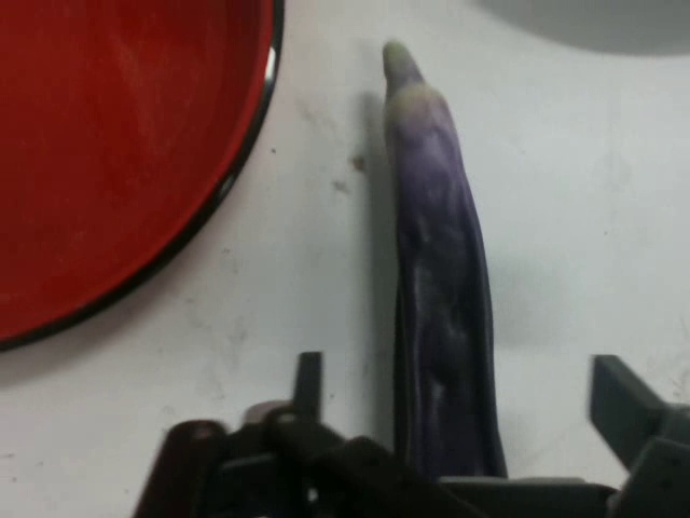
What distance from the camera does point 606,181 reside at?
25.0cm

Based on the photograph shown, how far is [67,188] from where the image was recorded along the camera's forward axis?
250 millimetres

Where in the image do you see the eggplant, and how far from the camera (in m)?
(437, 248), 0.219 m

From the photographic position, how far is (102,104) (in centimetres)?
25.5

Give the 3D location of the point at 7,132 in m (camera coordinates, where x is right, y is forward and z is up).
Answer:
(-0.131, 0.254, 0.049)

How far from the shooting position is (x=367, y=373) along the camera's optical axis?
0.24m

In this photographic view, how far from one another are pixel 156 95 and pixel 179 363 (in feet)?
0.34

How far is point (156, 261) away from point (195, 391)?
0.05 m

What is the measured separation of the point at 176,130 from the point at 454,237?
115 millimetres

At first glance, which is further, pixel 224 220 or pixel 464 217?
pixel 224 220

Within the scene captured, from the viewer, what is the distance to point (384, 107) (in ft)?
0.79

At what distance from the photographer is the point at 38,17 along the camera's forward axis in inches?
10.22

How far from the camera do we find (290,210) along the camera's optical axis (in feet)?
0.82

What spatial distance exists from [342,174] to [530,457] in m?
0.13

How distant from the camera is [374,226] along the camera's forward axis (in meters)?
0.25

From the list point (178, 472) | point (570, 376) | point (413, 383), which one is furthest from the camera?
point (570, 376)

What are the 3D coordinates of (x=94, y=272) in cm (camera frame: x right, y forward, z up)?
(-9.1, 23.8, -0.5)
